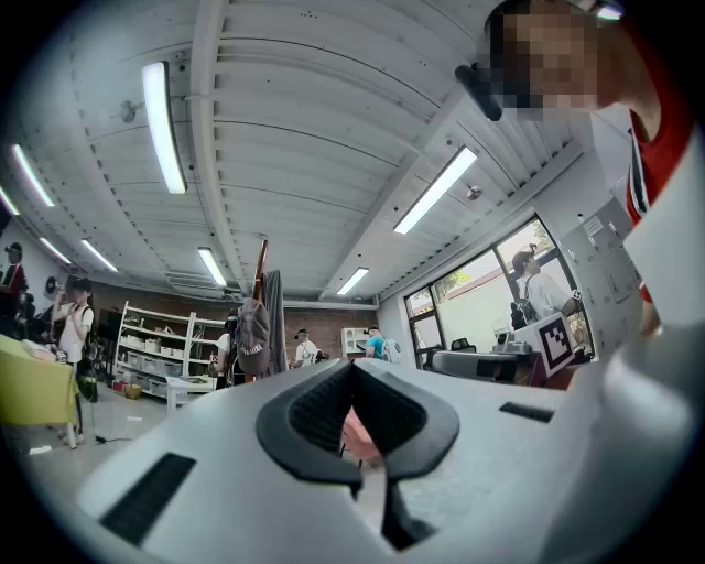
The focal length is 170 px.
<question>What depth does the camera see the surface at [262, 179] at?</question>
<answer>146.7 cm</answer>
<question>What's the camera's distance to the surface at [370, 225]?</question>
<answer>203.7 cm</answer>
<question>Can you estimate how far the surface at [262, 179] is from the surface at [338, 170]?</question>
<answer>81.0 cm</answer>
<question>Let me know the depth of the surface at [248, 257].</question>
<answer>268.6 cm</answer>
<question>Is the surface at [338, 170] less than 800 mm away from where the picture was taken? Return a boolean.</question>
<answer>false</answer>
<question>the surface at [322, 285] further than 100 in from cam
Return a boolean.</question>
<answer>true</answer>
